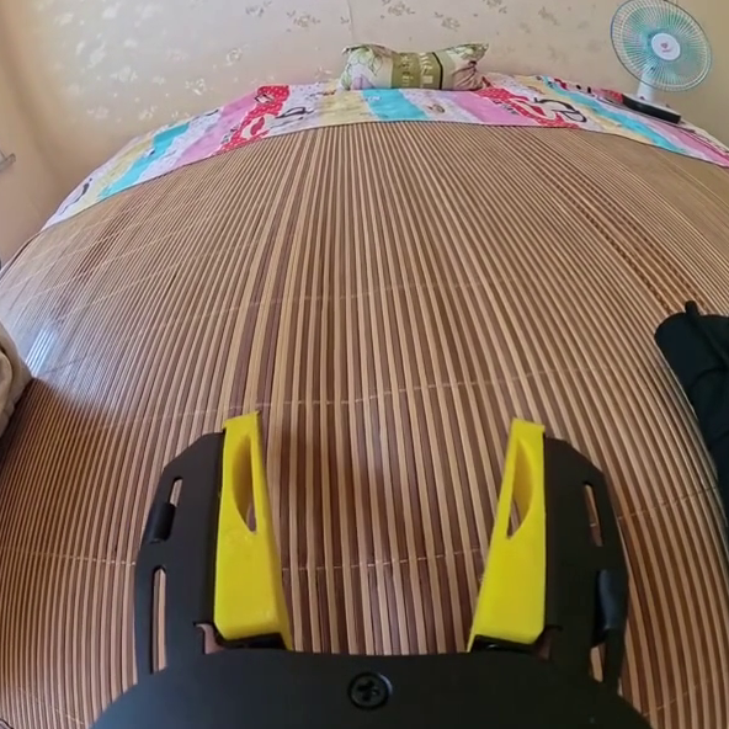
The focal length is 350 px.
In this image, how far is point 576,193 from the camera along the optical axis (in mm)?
364

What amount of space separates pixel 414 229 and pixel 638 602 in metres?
0.320

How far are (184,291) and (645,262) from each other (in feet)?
1.418

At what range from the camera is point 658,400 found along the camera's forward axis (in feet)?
0.561

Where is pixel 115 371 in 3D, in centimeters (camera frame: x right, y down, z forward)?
(-19.8, -0.2, 23.9)

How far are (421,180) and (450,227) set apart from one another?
12.5 centimetres

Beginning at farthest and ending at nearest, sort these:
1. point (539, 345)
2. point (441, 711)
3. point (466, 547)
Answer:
point (539, 345) → point (466, 547) → point (441, 711)

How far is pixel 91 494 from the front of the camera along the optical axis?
172 mm

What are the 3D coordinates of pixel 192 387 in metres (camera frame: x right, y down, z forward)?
(-0.113, 0.012, 0.215)

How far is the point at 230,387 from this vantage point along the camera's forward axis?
20.8 centimetres

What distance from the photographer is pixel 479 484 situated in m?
0.154

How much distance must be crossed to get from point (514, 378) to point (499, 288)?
8.4 centimetres

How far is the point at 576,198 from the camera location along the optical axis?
0.355m

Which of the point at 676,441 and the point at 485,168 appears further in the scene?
the point at 485,168

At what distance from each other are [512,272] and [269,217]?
256 mm

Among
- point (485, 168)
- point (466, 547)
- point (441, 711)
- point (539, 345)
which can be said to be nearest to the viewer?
point (441, 711)

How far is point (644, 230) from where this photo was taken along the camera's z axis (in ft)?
1.019

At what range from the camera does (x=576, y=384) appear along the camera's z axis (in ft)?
0.606

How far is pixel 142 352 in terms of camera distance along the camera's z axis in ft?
0.805

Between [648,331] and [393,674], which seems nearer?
[393,674]

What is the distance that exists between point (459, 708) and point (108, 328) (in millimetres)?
365

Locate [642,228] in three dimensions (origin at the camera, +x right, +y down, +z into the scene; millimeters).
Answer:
(316, -173, 315)
